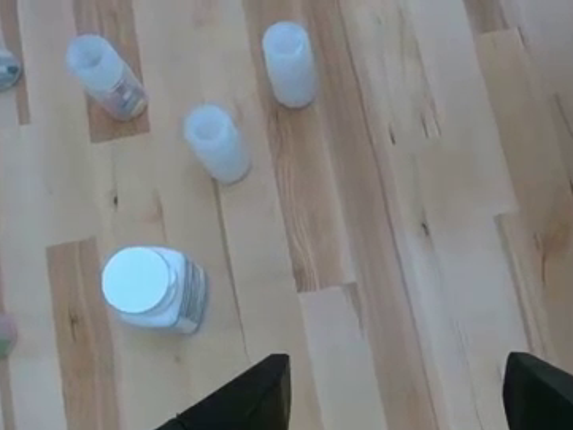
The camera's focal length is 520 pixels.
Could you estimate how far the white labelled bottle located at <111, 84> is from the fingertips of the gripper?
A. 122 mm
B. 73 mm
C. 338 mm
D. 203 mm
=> C.
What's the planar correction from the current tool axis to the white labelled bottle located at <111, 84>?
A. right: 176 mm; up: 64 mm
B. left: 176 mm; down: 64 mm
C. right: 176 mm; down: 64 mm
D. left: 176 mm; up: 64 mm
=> D.
